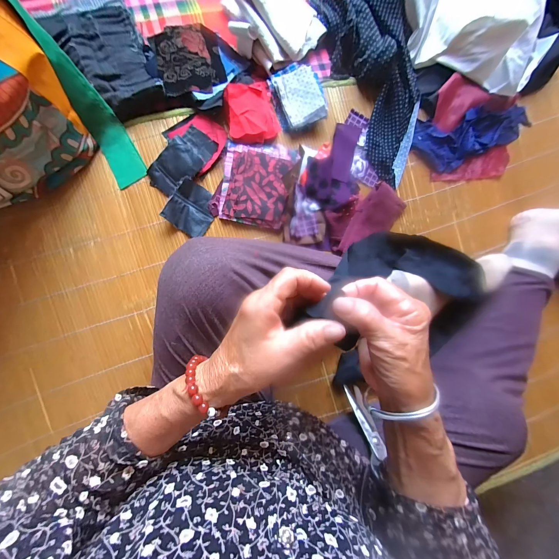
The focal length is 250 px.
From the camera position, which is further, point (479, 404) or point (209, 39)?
point (209, 39)

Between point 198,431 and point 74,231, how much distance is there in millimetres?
352

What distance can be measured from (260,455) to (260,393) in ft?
0.289

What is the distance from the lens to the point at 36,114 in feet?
1.006

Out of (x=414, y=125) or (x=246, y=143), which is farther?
(x=414, y=125)

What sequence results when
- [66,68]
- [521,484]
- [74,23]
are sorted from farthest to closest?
[521,484] > [74,23] > [66,68]

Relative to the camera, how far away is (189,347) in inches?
10.87

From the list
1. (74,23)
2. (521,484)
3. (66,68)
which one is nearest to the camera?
(66,68)

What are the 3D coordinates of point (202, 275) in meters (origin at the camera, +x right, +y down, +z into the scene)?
(-0.077, -0.004, 0.253)

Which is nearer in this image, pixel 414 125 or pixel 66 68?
pixel 66 68

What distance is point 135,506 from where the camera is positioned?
0.626 ft

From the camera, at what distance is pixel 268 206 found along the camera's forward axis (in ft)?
1.334

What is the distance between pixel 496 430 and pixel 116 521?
0.433 meters

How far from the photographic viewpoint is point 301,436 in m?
0.302

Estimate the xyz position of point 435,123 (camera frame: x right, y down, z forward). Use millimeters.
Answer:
(275, -276, 448)

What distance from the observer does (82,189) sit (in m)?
0.395

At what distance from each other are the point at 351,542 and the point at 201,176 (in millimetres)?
460

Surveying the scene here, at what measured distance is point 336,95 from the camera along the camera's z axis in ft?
1.403

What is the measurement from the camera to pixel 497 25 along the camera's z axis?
398 mm

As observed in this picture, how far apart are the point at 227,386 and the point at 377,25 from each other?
57.0 centimetres

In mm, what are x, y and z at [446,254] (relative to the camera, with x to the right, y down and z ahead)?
(279, -42, 422)

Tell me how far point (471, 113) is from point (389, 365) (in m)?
0.511

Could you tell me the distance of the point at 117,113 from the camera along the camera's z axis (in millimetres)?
373
